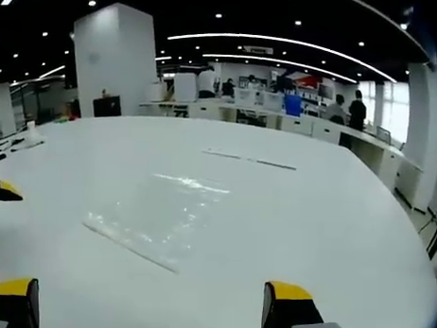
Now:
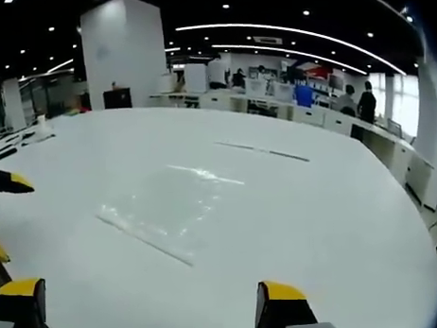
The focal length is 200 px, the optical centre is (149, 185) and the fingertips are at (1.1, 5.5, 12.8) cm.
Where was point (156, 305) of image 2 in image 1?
[142, 311]
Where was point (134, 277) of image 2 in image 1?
[119, 283]
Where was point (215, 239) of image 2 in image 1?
[200, 246]
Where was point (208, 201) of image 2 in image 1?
[193, 209]
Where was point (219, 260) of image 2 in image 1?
[205, 267]
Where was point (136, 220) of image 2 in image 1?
[121, 227]
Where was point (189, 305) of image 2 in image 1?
[175, 311]
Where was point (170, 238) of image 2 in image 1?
[155, 245]
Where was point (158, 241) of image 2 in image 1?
[142, 248]
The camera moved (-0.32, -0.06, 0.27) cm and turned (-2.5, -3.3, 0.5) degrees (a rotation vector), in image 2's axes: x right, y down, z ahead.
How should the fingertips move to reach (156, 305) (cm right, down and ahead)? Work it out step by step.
Same point in image 1: (142, 311)
Lens distortion: too large to triangulate
Estimated depth ≈ 17.0 cm
Right of the camera ≈ 0.7 cm
Down from the camera ≈ 11.7 cm
From the fingertips = (right, down, depth) - fingertips = (0.7, 11.7, 17.0) - (1.1, 5.5, 12.8) = (-0.4, 6.2, 4.2) cm
If I closed now, would that point be between the fingertips? no
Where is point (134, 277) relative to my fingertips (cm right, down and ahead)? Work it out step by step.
Same point in image 1: (119, 283)
Lens distortion: too large to triangulate
Estimated depth ≈ 20.3 cm
Right of the camera ≈ -1.6 cm
Down from the camera ≈ 10.1 cm
From the fingertips = (right, down, depth) - fingertips = (-1.6, 10.1, 20.3) - (1.1, 5.5, 12.8) = (-2.7, 4.6, 7.5) cm
If I closed now, would that point be between the fingertips? no
